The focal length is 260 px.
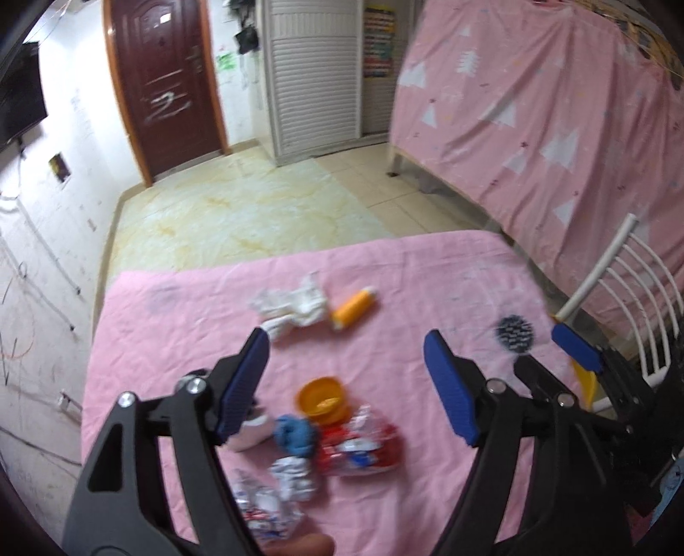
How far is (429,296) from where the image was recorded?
0.280 meters

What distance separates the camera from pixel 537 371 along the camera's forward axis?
0.403 feet

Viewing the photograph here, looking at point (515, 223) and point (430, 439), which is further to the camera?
point (515, 223)

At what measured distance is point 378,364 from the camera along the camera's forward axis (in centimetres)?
23.0

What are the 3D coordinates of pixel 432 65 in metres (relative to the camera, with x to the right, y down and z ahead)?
(0.502, -1.187, 1.120)

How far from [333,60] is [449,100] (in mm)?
962

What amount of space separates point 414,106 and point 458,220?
2.507ft

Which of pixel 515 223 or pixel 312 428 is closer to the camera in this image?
pixel 312 428

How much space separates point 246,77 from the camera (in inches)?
63.95

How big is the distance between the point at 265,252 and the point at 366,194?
778mm

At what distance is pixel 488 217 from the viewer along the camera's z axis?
138.4cm

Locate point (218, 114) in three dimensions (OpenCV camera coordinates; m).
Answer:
(-1.122, -1.374, 1.827)

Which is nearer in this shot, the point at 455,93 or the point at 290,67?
the point at 455,93

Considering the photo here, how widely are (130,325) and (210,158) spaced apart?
2.408m

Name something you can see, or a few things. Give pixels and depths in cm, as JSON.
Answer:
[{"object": "pink desk", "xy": [428, 274], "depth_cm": 29.9}]

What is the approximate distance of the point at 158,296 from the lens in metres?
0.266

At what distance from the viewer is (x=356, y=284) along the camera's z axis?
28.7 cm

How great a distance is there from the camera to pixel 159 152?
69.56 inches
